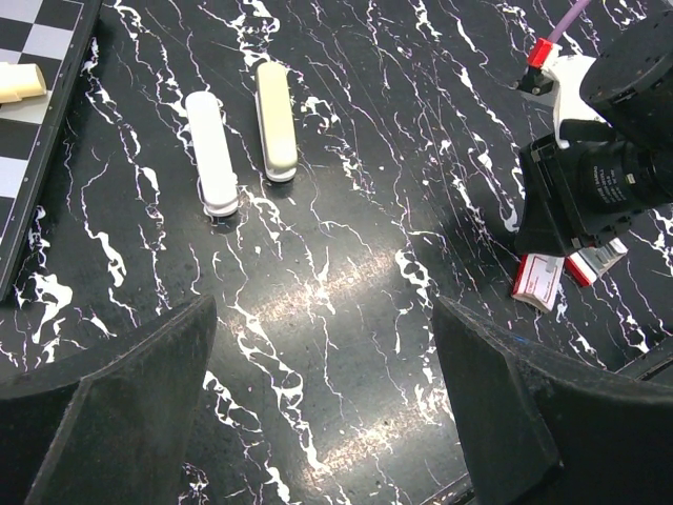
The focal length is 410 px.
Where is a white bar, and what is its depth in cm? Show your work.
Position in the image: (218, 178)
Endpoints: (201, 92), (224, 216)
Size in the image = √((224 - 201)² + (216 - 92)²) = 126 px
Physical size ≈ 11.1 cm
Depth = focal length · physical size / size in the image = 410 · 11.1 / 126 = 36.1 cm
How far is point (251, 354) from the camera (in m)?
0.35
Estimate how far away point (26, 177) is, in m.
0.34
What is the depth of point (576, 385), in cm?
7.0
